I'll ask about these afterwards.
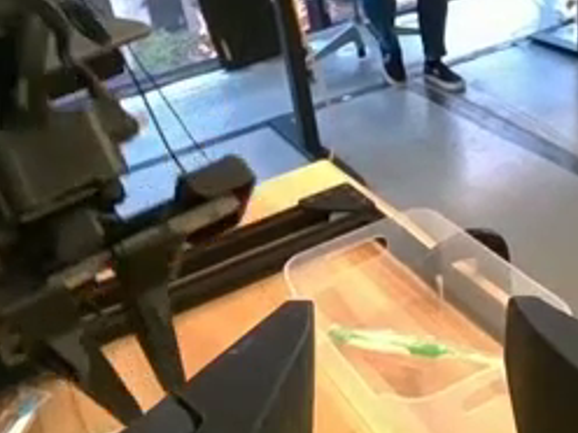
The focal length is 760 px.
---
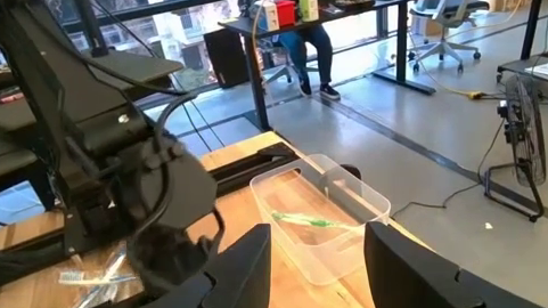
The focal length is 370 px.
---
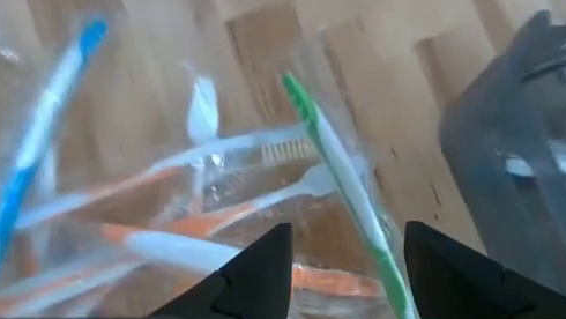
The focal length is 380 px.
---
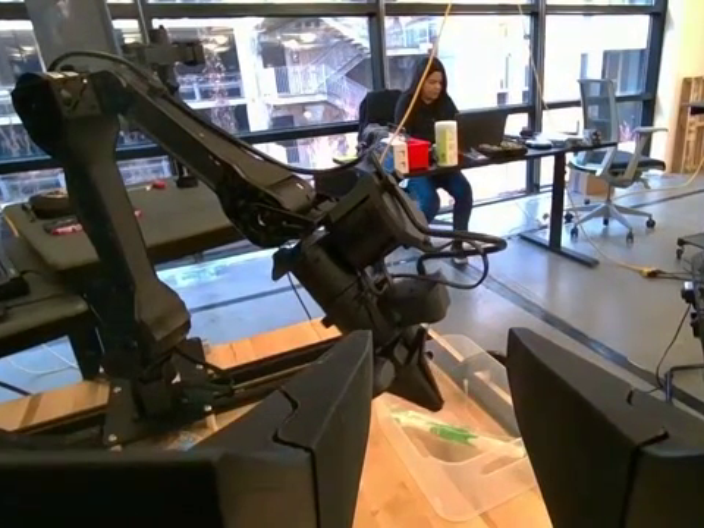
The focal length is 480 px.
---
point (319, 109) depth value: 3.63 metres
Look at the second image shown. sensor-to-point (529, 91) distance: 1.66 metres
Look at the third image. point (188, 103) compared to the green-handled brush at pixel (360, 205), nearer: the green-handled brush at pixel (360, 205)
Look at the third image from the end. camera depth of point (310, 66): 3.57 metres
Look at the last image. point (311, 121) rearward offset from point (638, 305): 1.21 metres
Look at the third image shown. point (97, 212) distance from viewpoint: 0.16 metres
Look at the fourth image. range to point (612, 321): 2.32 metres
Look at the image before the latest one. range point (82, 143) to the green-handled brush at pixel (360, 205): 0.14 metres
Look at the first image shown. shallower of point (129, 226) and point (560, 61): point (129, 226)
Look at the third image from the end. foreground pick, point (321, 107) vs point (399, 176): point (399, 176)
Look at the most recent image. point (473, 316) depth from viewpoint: 2.56 metres
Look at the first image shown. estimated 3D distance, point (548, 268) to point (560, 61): 1.58 metres
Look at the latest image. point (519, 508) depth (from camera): 0.44 metres
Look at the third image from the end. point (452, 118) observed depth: 2.64 metres
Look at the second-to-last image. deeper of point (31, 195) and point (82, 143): point (82, 143)
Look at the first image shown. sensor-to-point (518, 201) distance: 2.39 metres
